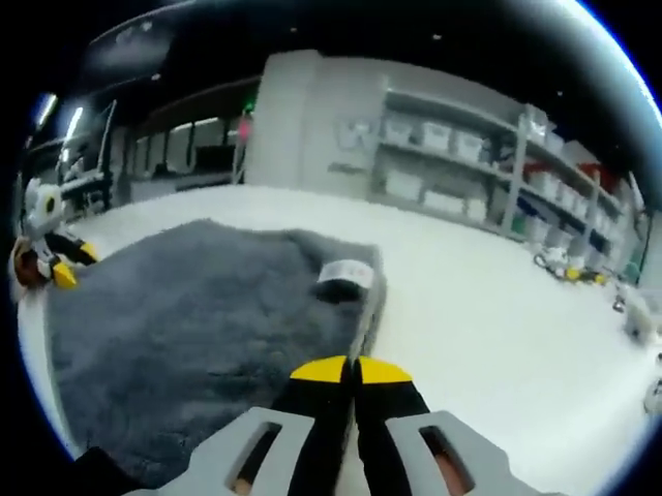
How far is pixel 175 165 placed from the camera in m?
3.23

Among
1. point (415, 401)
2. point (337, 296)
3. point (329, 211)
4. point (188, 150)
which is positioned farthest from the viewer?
point (188, 150)

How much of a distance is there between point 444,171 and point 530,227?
52.25 inches

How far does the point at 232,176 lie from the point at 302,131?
106.8cm

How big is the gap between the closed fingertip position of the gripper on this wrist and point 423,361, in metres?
0.06

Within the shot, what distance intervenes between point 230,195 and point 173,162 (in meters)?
4.36

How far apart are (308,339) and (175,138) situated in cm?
516.3

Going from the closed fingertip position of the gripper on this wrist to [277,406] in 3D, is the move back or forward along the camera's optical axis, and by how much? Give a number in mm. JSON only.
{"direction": "back", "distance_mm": 66}

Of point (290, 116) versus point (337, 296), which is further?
point (290, 116)

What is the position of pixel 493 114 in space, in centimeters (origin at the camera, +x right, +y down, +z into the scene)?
(190.9, -183.7, 188.0)

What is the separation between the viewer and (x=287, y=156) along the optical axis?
2418mm

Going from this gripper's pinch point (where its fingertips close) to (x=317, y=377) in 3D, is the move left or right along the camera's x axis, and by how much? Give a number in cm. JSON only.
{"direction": "left", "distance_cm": 2.3}

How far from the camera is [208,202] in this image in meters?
0.58

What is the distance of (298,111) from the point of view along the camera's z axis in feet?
7.18

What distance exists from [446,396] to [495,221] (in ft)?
9.70

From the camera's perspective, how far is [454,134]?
168.1 centimetres

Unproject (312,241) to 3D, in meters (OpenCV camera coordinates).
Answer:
(-0.037, -0.019, 0.256)

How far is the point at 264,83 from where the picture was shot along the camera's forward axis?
204.5 cm

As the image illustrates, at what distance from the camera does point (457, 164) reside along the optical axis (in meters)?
2.25

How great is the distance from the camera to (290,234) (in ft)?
0.91

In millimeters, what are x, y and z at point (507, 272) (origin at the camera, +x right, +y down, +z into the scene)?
(371, 34, 403)

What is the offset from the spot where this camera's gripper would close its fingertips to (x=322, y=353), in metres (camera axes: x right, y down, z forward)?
(-0.026, 0.008, 0.006)

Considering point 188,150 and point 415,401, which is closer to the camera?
point 415,401

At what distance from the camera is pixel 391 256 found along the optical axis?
0.36m

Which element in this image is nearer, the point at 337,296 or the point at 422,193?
the point at 337,296

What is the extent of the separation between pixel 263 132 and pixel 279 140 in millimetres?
261

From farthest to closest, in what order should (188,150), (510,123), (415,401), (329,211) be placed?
(188,150) → (510,123) → (329,211) → (415,401)
